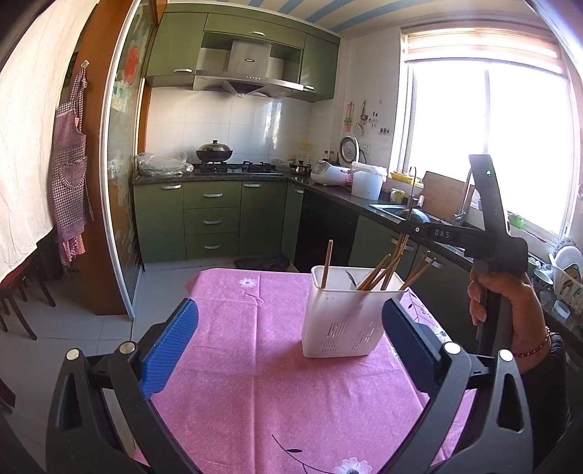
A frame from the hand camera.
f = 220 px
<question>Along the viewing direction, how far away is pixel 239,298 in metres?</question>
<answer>~0.48 metres</answer>
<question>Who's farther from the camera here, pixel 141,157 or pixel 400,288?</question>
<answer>Pixel 141,157</answer>
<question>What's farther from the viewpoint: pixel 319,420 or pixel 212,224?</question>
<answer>Pixel 212,224</answer>
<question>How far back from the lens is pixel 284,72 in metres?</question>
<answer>~1.87 metres</answer>
